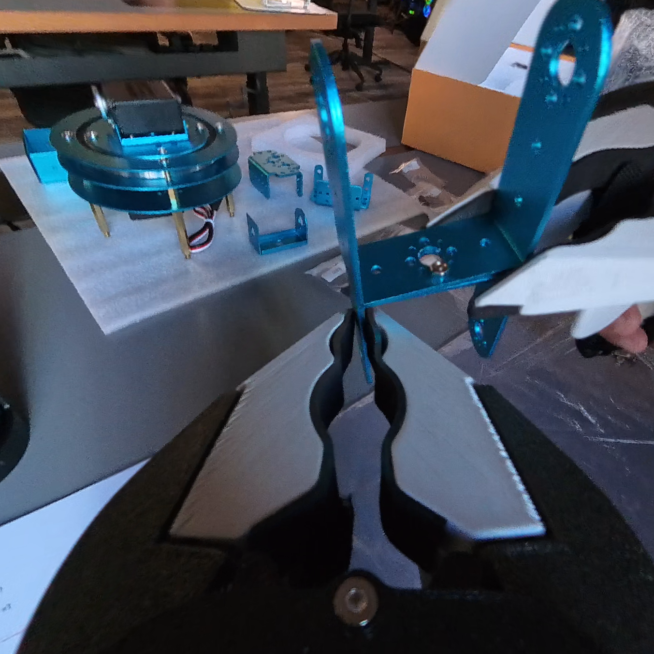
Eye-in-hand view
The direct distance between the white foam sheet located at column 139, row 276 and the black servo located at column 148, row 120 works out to 10.4 cm.
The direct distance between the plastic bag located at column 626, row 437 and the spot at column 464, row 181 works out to 33.7 cm.
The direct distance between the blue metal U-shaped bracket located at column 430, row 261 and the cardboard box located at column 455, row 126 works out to 42.8 cm.
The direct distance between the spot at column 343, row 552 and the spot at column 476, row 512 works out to 13.3 cm.
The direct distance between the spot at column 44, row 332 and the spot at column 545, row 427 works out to 31.8 cm.
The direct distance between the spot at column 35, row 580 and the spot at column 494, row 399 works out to 19.7 cm.
